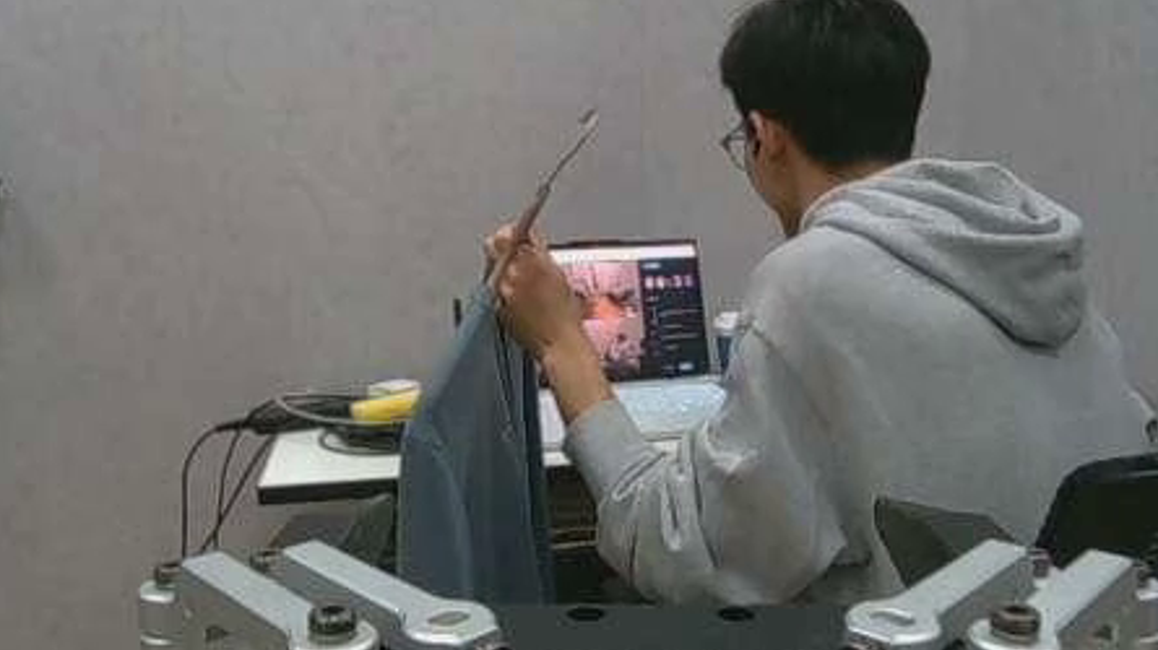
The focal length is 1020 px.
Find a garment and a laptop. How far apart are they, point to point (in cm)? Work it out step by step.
Garment: at (925, 354), depth: about 79.5 cm
Laptop: at (636, 287), depth: about 165.2 cm
Difference across the image: about 19.4 cm
Depth difference = 165.2 - 79.5 = 85.7 cm
Total distance = sqrt(difference across the image^2 + depth difference^2) = sqrt(19.4^2 + 85.7^2) = 87.9 cm
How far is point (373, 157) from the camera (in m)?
1.726
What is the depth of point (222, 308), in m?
1.701
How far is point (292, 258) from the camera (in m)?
1.715
